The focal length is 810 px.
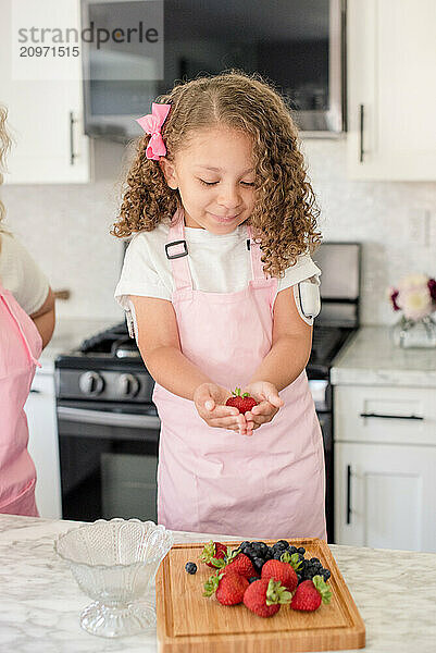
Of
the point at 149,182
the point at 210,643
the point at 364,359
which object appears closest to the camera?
the point at 210,643

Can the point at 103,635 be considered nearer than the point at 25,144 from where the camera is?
Yes

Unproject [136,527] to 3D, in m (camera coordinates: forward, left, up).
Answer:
(1.15, 0.12, -0.28)

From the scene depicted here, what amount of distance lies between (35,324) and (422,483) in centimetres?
121

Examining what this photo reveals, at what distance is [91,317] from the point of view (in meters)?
3.14

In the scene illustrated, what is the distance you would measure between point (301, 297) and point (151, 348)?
0.30 meters

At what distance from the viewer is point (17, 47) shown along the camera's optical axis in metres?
2.66

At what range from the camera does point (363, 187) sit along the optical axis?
2.84 m

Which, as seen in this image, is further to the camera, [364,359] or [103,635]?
[364,359]

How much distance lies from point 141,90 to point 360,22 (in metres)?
0.69

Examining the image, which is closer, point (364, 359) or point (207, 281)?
point (207, 281)

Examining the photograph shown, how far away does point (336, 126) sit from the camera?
2410 millimetres

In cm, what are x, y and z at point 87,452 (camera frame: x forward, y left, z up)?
(253, 41, -39)

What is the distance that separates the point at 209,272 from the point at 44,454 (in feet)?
4.14

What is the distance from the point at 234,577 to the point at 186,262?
0.68m

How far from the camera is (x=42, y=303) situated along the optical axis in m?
1.85

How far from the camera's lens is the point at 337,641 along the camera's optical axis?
3.15 ft

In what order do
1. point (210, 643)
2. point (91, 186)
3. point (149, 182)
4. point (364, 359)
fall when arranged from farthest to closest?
1. point (91, 186)
2. point (364, 359)
3. point (149, 182)
4. point (210, 643)

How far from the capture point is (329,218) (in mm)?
2877

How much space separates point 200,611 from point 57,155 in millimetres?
1971

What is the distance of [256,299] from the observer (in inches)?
61.6

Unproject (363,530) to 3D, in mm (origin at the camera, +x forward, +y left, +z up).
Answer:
(2389, -428, -599)

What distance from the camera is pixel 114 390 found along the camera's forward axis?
97.0 inches
